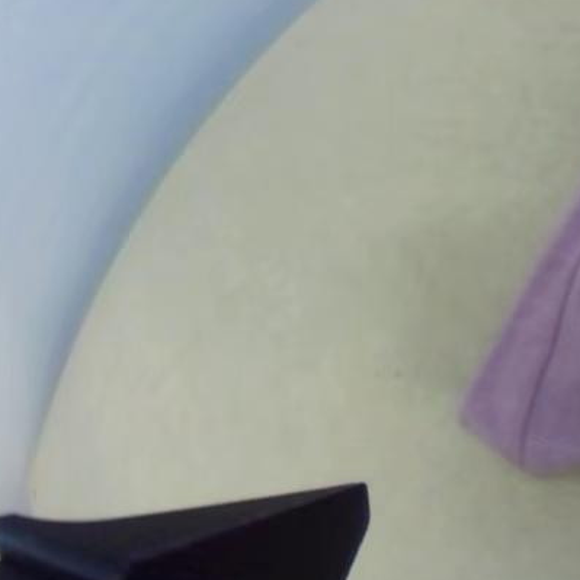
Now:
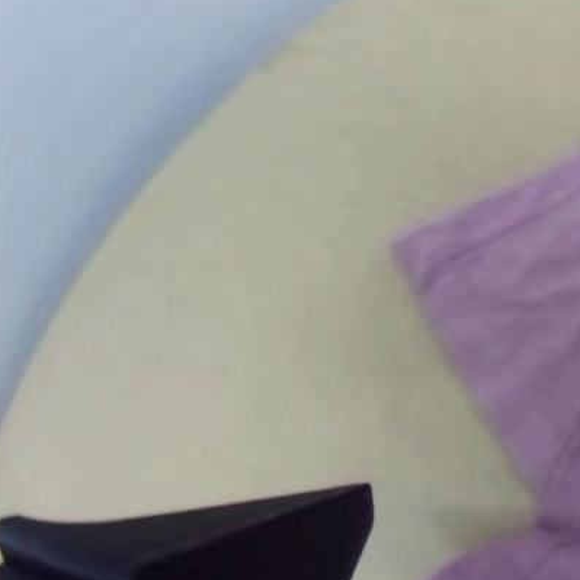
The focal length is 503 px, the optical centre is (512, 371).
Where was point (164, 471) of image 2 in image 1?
[235, 449]
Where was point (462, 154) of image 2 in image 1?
out of view
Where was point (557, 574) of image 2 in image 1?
out of view
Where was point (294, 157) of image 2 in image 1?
[432, 32]
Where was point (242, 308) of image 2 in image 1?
[349, 235]
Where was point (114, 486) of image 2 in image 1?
[176, 453]
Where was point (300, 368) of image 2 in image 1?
[428, 334]
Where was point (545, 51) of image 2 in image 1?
out of view
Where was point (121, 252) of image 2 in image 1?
[204, 156]
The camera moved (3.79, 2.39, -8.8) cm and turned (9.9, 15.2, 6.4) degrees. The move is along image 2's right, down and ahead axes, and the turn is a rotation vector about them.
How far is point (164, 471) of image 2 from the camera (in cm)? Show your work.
In image 1: (235, 449)
Lens distortion: too large to triangulate
Depth ≈ 24.1 cm
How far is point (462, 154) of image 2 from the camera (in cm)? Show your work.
In image 1: out of view, so can't triangulate
Depth ≈ 28.0 cm
